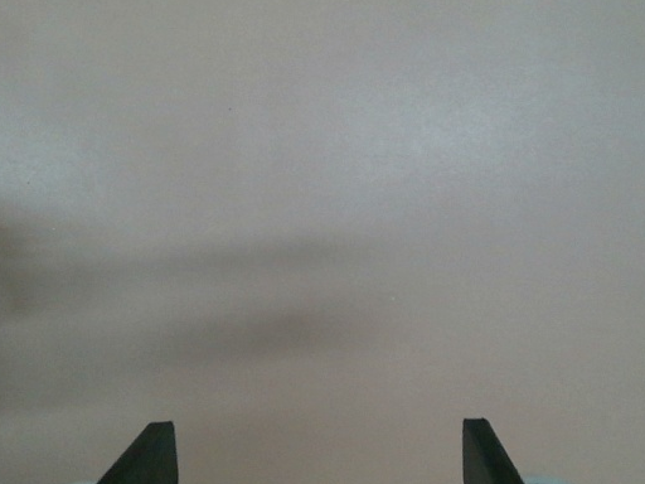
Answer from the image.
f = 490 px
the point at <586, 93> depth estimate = 52 cm
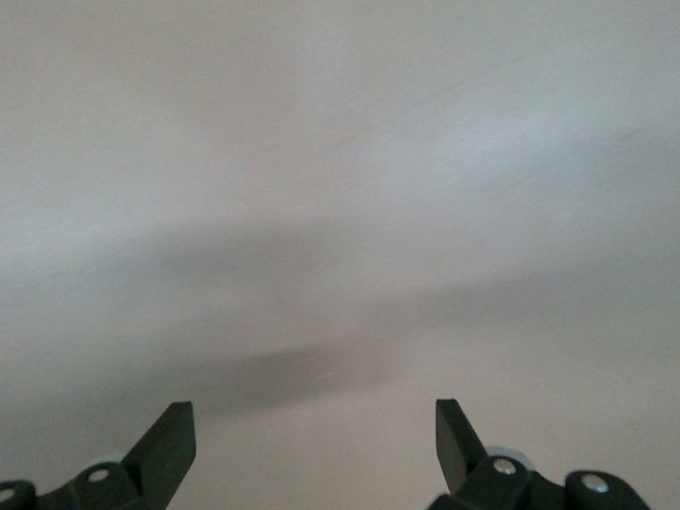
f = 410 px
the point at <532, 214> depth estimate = 26 cm
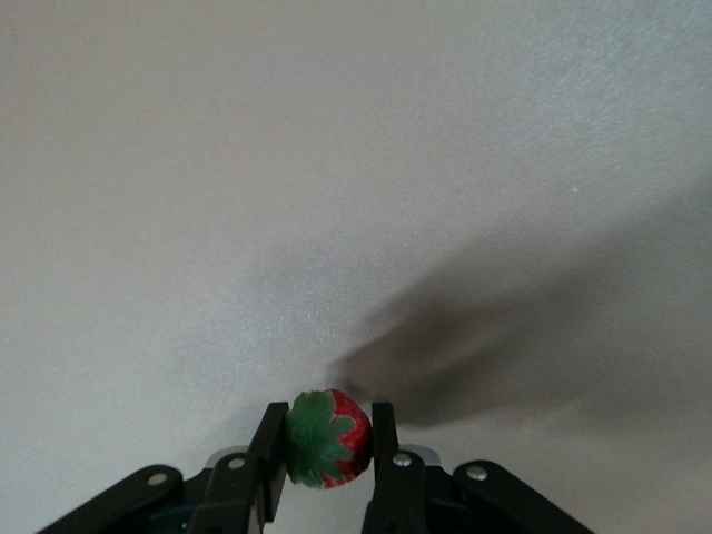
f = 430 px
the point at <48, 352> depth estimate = 24 cm
